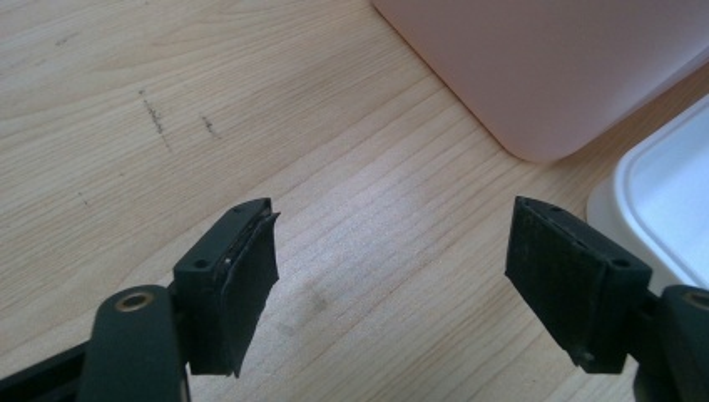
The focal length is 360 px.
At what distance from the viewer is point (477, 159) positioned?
0.173 meters

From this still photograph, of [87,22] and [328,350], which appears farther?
[87,22]

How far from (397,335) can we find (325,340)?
29 mm

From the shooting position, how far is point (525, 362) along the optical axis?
5.58 inches

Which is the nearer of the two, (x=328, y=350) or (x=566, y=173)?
(x=328, y=350)

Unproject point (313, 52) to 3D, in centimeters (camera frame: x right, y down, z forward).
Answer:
(-2.2, -7.9, 19.4)

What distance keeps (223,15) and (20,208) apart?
137 mm

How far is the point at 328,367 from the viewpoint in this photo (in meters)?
0.139

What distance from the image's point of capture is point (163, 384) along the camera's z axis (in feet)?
0.156

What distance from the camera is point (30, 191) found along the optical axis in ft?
0.529

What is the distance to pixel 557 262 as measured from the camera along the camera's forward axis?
81 mm

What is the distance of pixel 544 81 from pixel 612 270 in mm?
96

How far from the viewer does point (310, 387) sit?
137 millimetres

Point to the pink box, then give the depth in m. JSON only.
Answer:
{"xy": [552, 67], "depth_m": 0.132}

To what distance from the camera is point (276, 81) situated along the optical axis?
18.7 cm

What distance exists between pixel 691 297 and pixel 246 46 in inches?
7.98

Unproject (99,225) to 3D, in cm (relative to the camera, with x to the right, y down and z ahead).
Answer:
(-11.1, 1.0, 15.7)

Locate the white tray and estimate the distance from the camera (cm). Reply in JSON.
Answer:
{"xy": [661, 190], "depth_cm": 17.0}

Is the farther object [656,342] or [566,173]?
[566,173]
